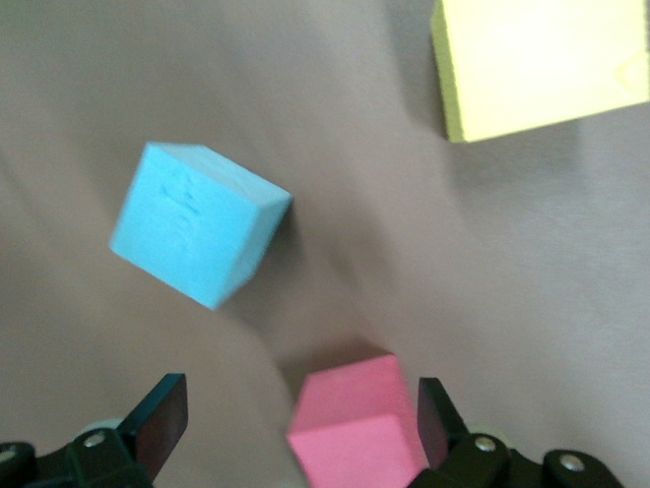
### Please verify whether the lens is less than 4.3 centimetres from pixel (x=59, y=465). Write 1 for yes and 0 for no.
0

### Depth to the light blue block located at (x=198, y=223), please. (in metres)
0.186 metres

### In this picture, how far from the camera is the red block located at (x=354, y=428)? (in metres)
0.195 metres

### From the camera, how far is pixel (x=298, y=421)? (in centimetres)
21.3 centimetres

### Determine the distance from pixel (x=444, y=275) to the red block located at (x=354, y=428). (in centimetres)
9.7 centimetres

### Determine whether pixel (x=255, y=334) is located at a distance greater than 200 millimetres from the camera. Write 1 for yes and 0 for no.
1

